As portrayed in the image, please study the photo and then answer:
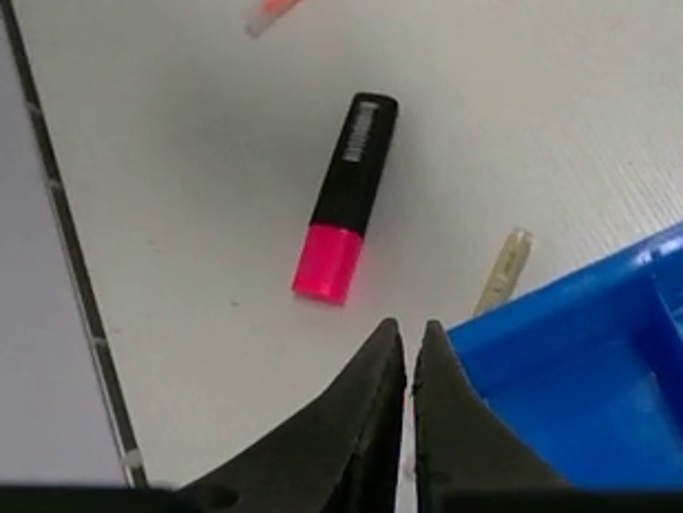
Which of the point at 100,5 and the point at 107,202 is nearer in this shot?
the point at 107,202

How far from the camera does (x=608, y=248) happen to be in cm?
37.7

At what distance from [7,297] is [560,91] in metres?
0.301

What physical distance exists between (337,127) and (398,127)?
33 mm

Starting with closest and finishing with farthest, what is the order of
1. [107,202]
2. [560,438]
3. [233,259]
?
1. [560,438]
2. [233,259]
3. [107,202]

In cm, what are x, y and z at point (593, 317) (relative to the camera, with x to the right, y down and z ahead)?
(9.5, 2.3, 31.9)

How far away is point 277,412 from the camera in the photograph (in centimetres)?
40.5

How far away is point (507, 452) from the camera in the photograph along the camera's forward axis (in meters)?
0.089

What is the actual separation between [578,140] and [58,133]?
28.4 centimetres

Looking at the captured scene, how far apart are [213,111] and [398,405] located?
0.374 metres

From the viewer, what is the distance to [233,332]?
42.4 centimetres

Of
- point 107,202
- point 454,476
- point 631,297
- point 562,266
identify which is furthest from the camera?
point 107,202

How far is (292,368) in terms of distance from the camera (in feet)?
1.342

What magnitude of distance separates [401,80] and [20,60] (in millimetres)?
234

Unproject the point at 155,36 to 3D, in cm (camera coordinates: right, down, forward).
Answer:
(-10.2, -12.3, 49.7)

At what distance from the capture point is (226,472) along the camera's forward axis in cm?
8.7

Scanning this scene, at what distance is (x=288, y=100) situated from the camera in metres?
0.455

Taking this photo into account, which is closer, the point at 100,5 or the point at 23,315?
the point at 23,315

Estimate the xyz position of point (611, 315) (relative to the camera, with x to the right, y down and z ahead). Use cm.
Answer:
(10.4, 2.3, 32.4)

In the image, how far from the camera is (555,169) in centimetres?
39.6

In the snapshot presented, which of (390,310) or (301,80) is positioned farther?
(301,80)

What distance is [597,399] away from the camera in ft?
1.166

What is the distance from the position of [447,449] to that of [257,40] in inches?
16.17
